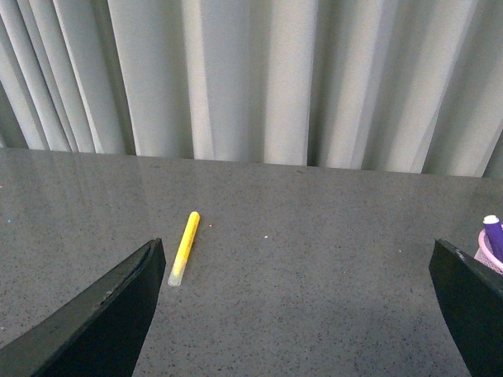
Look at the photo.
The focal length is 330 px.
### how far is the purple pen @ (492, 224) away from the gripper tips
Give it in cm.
About 34.0 centimeters straight-line.

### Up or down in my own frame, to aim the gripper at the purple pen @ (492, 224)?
Move the gripper down.

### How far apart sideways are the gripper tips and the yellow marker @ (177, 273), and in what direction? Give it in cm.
11.6 centimeters left or so.

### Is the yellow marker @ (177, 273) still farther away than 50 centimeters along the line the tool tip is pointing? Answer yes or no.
No.

